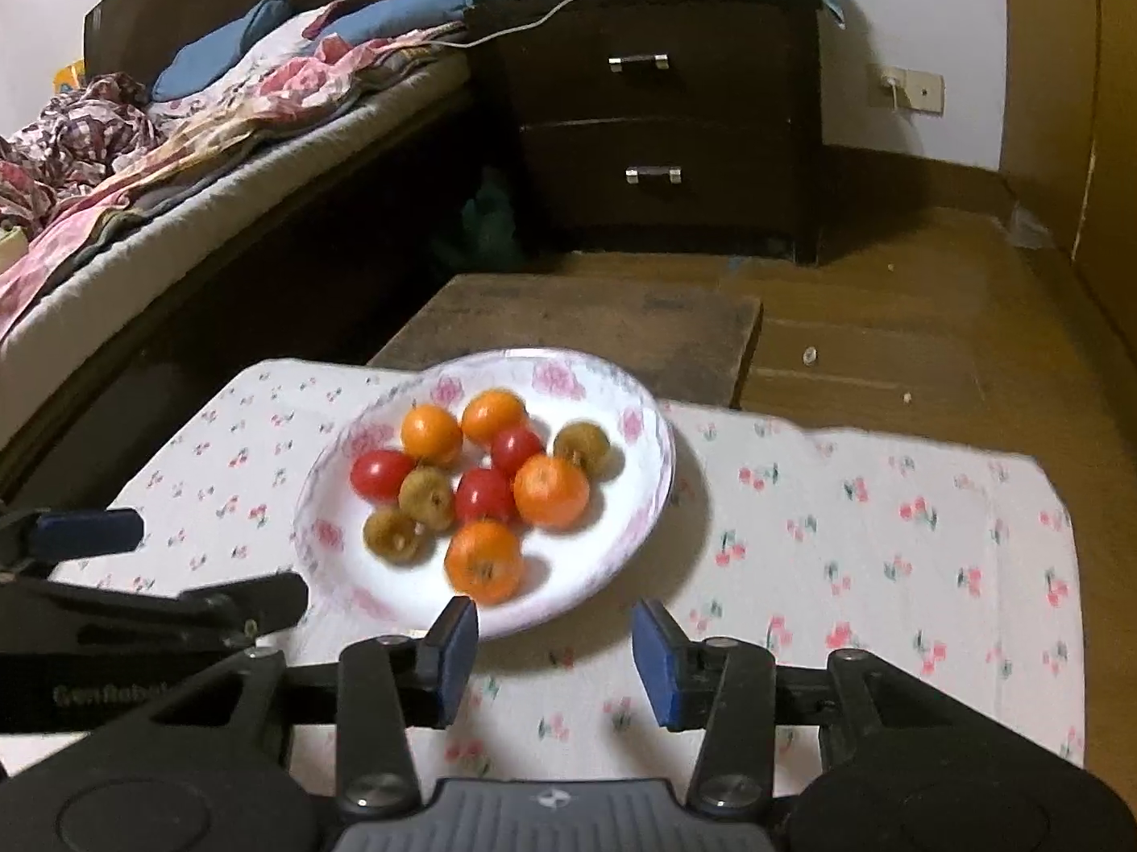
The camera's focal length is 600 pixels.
Quick one: is the orange at (x=485, y=563) under 0.8 inches wide? Answer: No
Compute the norm of the vector from the plate at (x=653, y=430) to the orange at (x=485, y=563). A rough figure will do. Spell it out. Answer: Four inches
